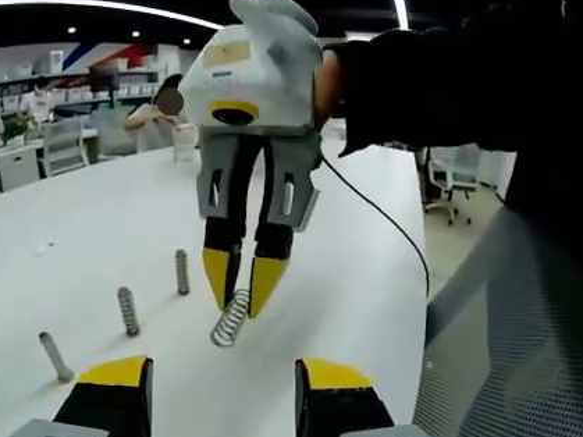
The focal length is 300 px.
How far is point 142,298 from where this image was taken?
1.030 ft

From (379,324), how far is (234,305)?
0.198 metres

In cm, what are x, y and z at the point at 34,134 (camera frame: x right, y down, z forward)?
(-280.4, -100.3, 225.1)

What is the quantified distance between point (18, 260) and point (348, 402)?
53.1cm

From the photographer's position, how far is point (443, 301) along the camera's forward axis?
340mm

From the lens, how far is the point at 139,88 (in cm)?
493.4

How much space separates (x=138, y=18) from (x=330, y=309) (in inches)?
242.37

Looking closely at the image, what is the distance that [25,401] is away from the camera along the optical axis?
0.455 ft

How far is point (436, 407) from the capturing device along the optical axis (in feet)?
0.717

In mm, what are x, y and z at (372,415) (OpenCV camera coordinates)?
(26, 55, 69)

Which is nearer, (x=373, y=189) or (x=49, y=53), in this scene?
(x=373, y=189)

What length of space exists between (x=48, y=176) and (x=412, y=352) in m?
3.054

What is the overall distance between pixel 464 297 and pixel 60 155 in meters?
3.148

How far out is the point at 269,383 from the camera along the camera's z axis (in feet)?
0.760

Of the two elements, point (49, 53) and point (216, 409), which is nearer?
point (216, 409)

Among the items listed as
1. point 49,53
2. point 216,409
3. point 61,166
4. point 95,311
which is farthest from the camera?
point 49,53

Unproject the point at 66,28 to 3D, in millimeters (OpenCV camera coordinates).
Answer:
(-3742, -3524, 3246)

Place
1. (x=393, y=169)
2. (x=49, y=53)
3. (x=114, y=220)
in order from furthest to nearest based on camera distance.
(x=49, y=53) > (x=393, y=169) > (x=114, y=220)

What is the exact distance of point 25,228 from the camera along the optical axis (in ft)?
1.417

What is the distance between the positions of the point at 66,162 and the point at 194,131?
2.257m

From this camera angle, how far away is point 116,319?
272 millimetres

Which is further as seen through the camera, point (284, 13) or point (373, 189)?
point (373, 189)

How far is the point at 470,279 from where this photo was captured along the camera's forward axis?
0.313 metres
